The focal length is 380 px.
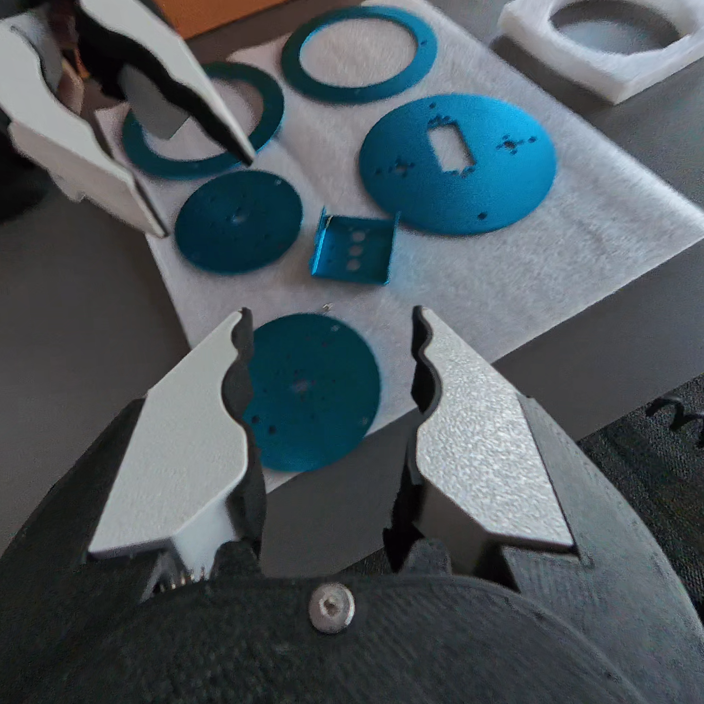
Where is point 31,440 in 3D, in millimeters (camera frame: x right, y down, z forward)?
(-164, 45, 189)

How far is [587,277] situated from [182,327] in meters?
0.218

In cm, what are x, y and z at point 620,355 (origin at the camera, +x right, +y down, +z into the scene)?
(12.9, 0.1, 18.9)

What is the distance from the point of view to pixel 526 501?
0.069 m

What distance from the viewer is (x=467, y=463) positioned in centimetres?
7.6

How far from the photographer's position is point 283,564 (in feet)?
0.533

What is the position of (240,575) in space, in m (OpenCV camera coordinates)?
(-0.017, 0.033, 0.057)

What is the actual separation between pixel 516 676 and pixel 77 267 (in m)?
0.279

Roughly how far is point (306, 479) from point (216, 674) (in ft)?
0.432

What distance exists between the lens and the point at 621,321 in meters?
0.196

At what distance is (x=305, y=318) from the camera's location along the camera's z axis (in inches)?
7.89

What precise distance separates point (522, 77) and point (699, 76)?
11.5 cm

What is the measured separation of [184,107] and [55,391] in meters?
0.164

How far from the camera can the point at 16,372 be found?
20.4 cm

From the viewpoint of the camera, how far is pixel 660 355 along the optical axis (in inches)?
7.43

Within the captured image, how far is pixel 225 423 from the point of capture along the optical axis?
0.083 m

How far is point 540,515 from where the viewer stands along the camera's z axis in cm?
6.7

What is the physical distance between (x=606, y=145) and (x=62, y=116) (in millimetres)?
289
